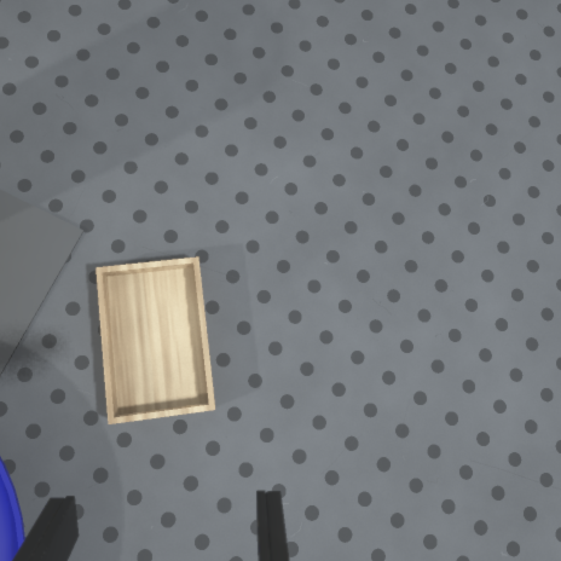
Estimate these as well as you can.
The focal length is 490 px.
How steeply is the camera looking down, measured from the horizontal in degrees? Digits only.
78
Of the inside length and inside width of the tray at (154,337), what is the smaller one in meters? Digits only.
0.05
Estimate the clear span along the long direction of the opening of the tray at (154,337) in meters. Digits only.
0.08
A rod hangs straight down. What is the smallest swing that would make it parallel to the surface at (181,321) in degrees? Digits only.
90
